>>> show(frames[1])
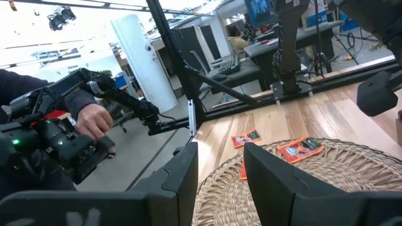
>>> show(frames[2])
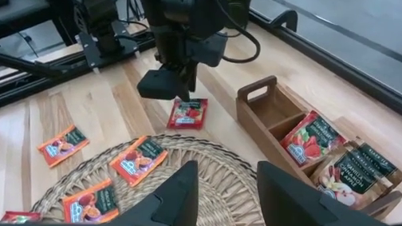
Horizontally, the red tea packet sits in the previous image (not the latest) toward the right.
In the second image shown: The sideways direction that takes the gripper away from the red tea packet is right.
